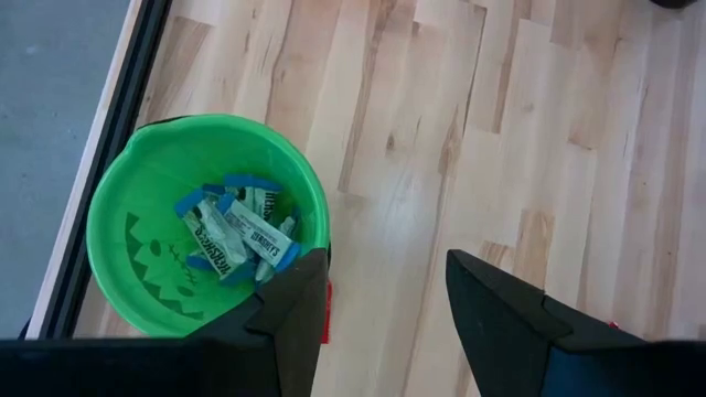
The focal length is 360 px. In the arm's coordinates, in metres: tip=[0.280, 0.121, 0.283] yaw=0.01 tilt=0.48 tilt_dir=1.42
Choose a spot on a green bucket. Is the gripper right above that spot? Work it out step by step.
Green bucket: pixel (134, 221)
Where the gripper would land: (345, 252)
Error right in the picture: about -0.173 m
Error up in the picture: about 0.027 m
Picture right, in the arm's axes = (cos(yaw), sin(yaw)) = (cos(0.01), sin(0.01)) = (1.000, 0.010)
Picture up, in the arm's axes = (-sin(yaw), cos(yaw)) = (-0.010, 1.000)
Move = error right * picture right + error up * picture up = -0.173 * (1.000, 0.010) + 0.027 * (-0.010, 1.000) = (-0.173, 0.025) m
Target = tip + move = (0.280, 0.121) + (-0.173, 0.025) = (0.107, 0.146) m
Length of the move = sqrt((-0.173)^2 + 0.025^2) = 0.175 m
Lined up (within 0.02 m)? 0.175 >= 0.02, so no
